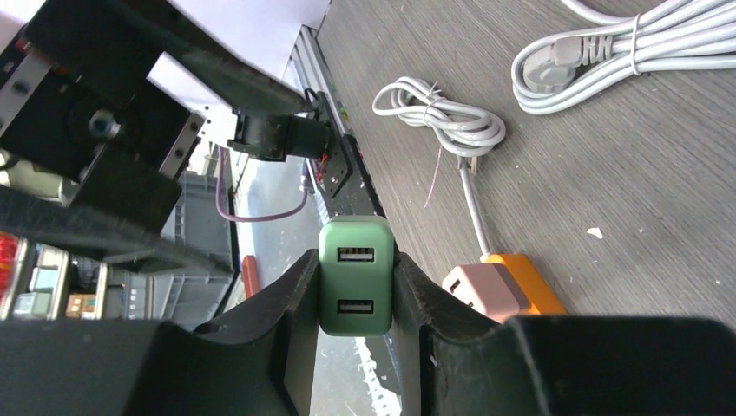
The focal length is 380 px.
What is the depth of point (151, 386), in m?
0.03
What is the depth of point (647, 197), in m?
0.23
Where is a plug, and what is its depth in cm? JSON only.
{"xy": [356, 237], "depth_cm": 12.6}
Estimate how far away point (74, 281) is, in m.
3.20
